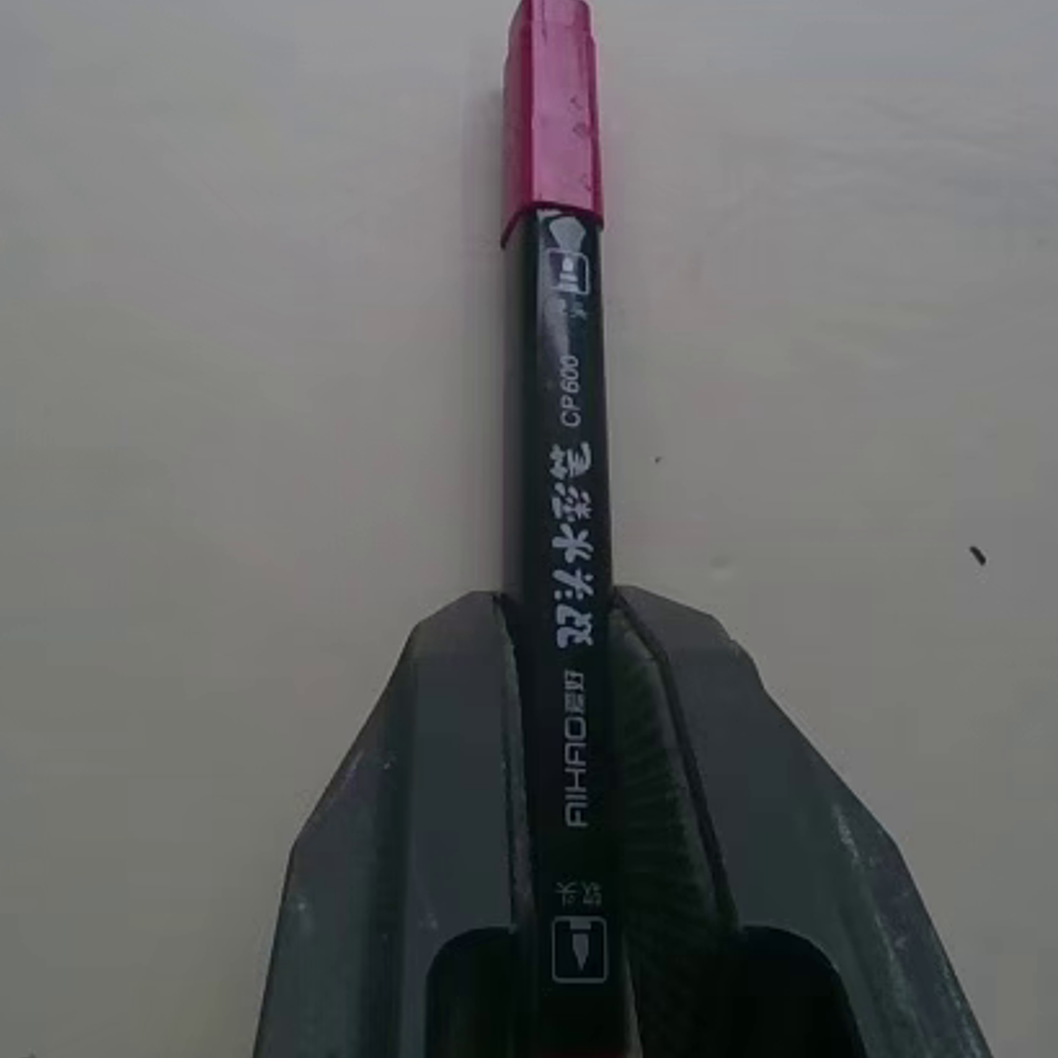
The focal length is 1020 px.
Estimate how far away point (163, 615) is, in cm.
10.2
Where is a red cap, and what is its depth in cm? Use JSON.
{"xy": [550, 112], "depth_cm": 11.8}
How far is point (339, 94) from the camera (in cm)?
12.5
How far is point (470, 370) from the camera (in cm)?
11.5
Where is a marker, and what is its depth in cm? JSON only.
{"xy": [563, 517], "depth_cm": 10.0}
